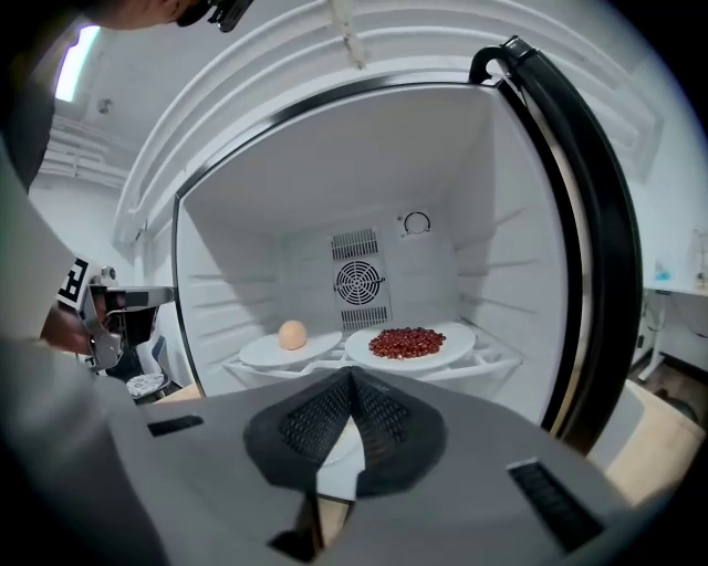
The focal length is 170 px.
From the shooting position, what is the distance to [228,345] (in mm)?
210

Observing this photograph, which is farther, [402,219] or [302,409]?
[402,219]

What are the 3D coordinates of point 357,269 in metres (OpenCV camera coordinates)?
(0.008, -0.031, 0.308)

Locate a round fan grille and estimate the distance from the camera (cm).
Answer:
(358, 281), 30.8 cm

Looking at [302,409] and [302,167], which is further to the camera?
[302,167]

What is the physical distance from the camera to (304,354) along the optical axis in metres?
0.199

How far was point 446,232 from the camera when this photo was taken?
0.257 metres

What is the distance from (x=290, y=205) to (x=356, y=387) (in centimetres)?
25.7

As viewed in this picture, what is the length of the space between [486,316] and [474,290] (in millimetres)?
41

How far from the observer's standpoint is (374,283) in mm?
301

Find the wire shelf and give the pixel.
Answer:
(486, 359)

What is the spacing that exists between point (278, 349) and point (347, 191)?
0.256m

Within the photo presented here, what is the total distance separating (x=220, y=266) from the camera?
213 millimetres

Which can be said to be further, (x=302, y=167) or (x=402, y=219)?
(x=402, y=219)

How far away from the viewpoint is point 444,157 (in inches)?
5.92

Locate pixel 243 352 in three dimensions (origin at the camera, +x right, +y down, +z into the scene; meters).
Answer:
(-0.163, 0.098, 0.213)

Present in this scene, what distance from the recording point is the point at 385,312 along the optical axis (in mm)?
300

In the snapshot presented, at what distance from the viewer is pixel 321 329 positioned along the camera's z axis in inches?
13.30

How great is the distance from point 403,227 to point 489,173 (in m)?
0.175
